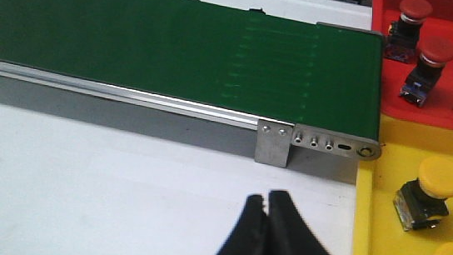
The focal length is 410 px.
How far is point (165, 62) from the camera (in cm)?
40.8
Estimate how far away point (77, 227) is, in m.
0.367
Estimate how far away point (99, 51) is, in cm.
41.1
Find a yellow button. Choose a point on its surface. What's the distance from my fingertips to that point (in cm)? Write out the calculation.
Where the fingertips would meet: at (274, 225), depth ~ 11.7 cm
Yellow button: at (441, 178), depth ~ 33.2 cm
Ahead = object depth - fingertip depth = 33.2 - 11.7 = 21.5 cm
Right of the fingertips ~ 14.0 cm
Down from the fingertips ~ 2.1 cm
Distance = sqrt(ahead**2 + right**2 + down**2) = sqrt(21.5**2 + 14.0**2 + 2.1**2) = 25.7 cm
